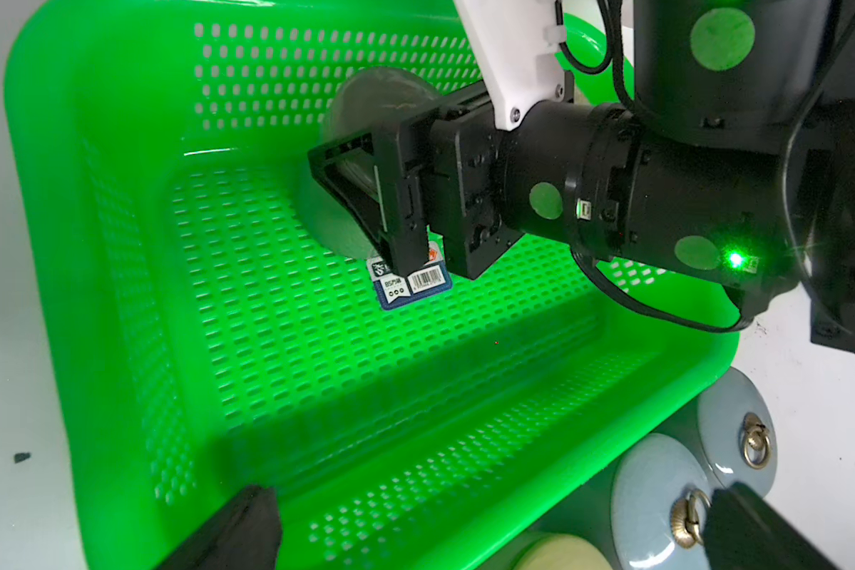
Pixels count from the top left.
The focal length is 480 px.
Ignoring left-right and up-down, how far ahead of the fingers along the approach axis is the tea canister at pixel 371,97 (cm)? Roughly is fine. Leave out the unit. 19
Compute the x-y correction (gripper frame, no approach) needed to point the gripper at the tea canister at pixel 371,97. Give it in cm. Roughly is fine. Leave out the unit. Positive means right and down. (-6, -3)
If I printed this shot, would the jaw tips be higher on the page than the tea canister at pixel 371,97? no
